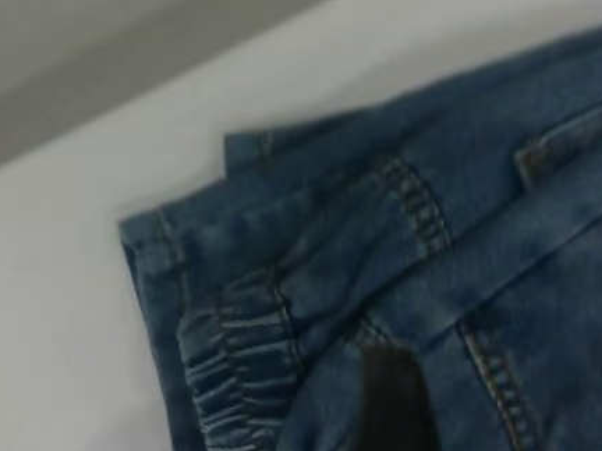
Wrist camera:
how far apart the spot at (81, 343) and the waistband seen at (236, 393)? 0.071 metres.
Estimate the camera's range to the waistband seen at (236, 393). 0.341 metres.
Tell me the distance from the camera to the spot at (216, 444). 0.343 metres.
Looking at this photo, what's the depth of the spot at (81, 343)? 0.359 metres.
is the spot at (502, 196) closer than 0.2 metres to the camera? No.
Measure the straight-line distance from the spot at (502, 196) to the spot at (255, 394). 0.124 metres.
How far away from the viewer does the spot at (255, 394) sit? 0.340 metres.
